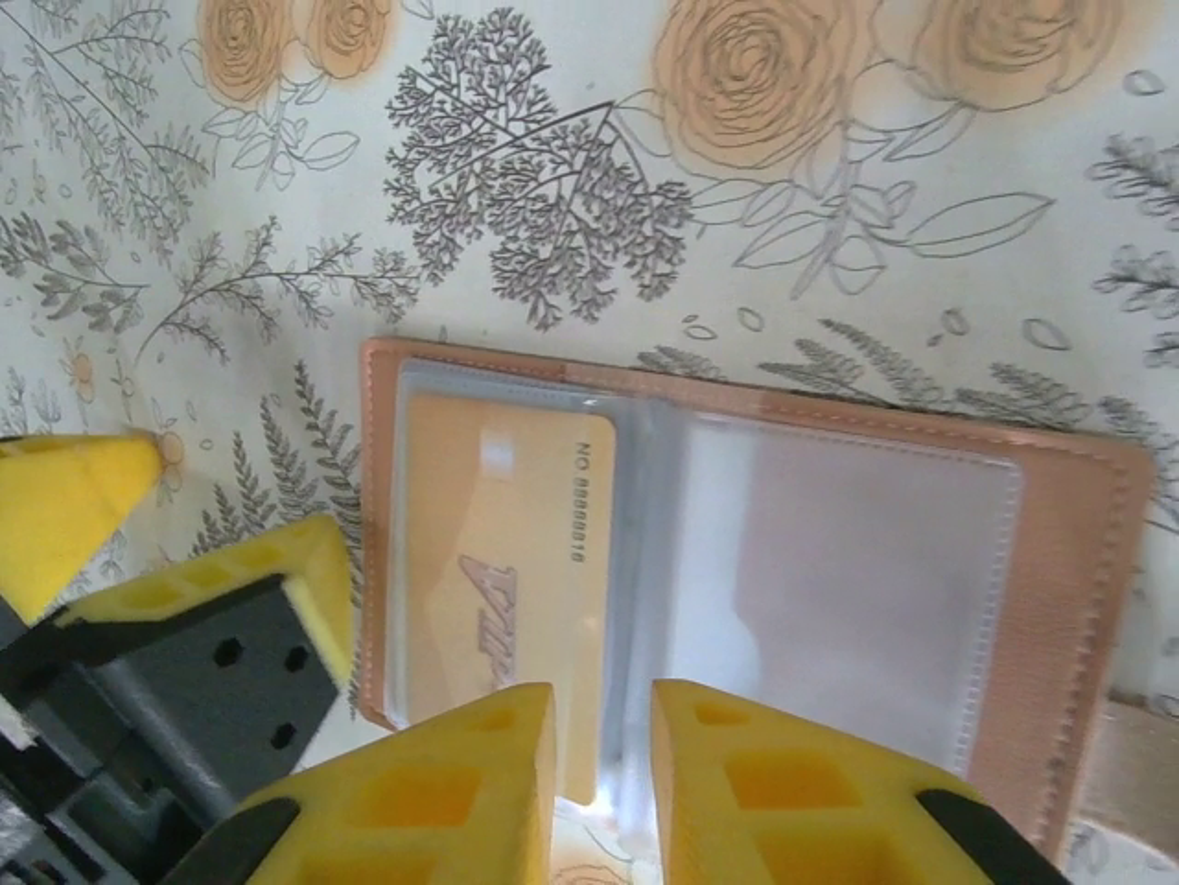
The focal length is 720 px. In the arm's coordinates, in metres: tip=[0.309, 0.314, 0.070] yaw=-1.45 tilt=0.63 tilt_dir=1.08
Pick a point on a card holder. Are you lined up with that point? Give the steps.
Card holder: at (898, 579)
Where the gripper would land if it went straight down: (749, 597)
Error right in the picture ≈ 0.027 m
Error up in the picture ≈ 0.007 m
Picture right, in the arm's axes = (cos(yaw), sin(yaw)) = (cos(-1.45), sin(-1.45)) = (0.121, -0.993)
Picture up, in the arm's axes = (-sin(yaw), cos(yaw)) = (0.993, 0.121)
Move = error right × picture right + error up × picture up = 0.027 × (0.121, -0.993) + 0.007 × (0.993, 0.121) = (0.010, -0.026) m
Target = tip + move = (0.309, 0.314) + (0.010, -0.026) = (0.319, 0.288) m
Length of the move = √(0.010² + (-0.026)²) = 0.028 m
Lined up (within 0.02 m)? 0.028 ≥ 0.02, so no
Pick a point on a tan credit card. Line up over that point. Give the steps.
Tan credit card: at (509, 483)
Where the gripper would land if it went straight down: (749, 597)
Error right in the picture ≈ -0.052 m
Error up in the picture ≈ 0.020 m
Picture right, in the arm's axes = (cos(yaw), sin(yaw)) = (cos(-1.45), sin(-1.45)) = (0.121, -0.993)
Picture up, in the arm's axes = (-sin(yaw), cos(yaw)) = (0.993, 0.121)
Move = error right × picture right + error up × picture up = -0.052 × (0.121, -0.993) + 0.020 × (0.993, 0.121) = (0.014, 0.054) m
Target = tip + move = (0.309, 0.314) + (0.014, 0.054) = (0.323, 0.368) m
Length of the move = √(0.014² + 0.054²) = 0.056 m
Lined up already (within 0.02 m)? 0.056 ≥ 0.02, so no
